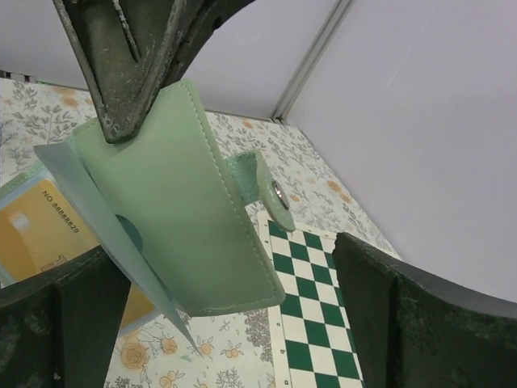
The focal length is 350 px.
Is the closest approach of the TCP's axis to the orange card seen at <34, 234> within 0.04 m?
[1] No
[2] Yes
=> 1
